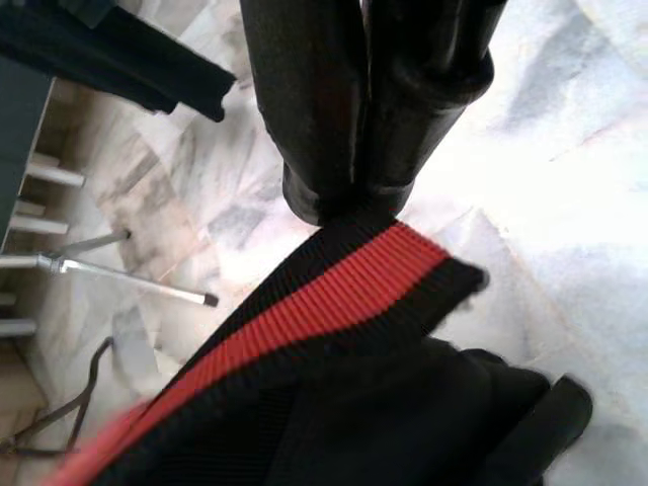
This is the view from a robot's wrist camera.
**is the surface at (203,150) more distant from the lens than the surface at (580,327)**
yes

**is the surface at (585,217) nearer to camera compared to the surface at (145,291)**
yes

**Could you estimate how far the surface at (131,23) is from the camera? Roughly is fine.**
30 in

